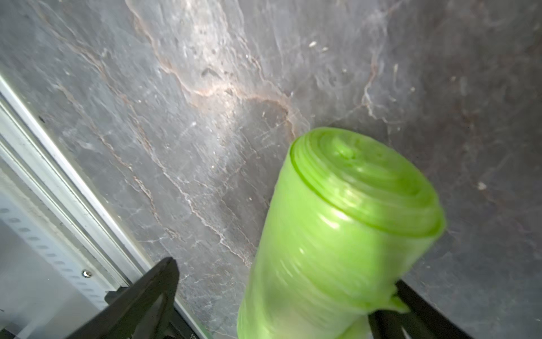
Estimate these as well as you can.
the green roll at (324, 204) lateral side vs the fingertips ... right
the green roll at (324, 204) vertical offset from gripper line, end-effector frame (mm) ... 48 up
